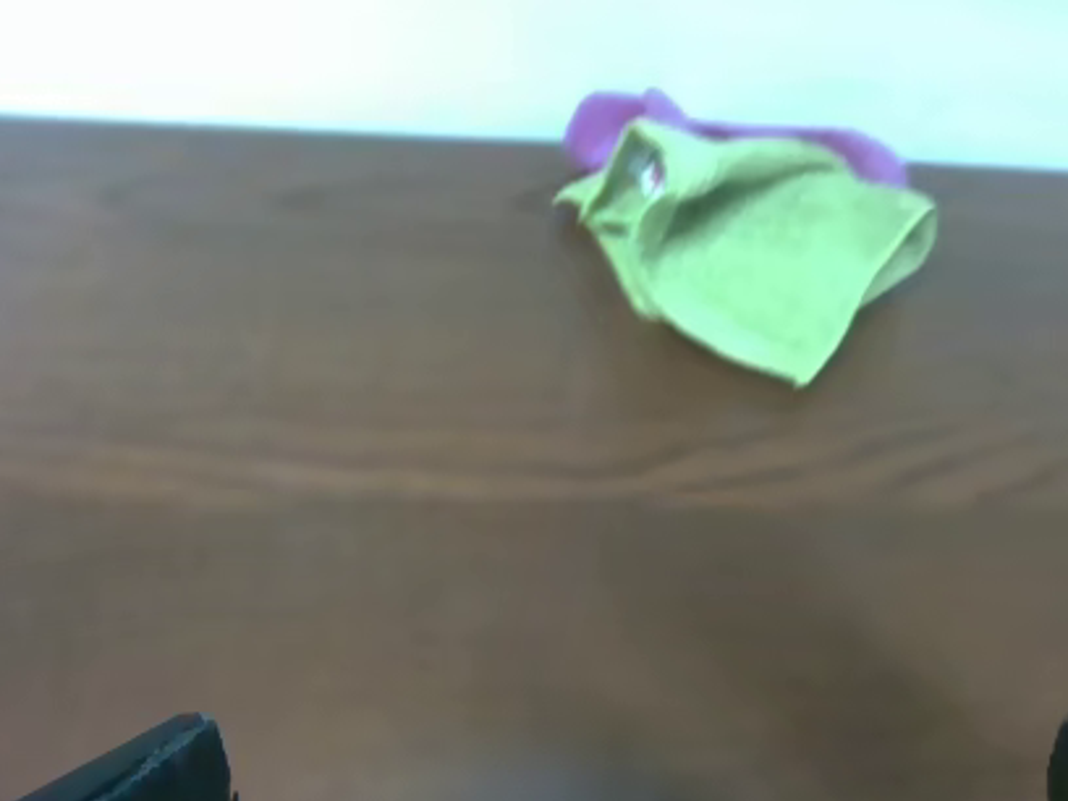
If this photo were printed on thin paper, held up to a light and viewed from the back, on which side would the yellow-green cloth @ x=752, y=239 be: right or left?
left
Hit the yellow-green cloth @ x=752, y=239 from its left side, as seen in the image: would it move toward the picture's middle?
no
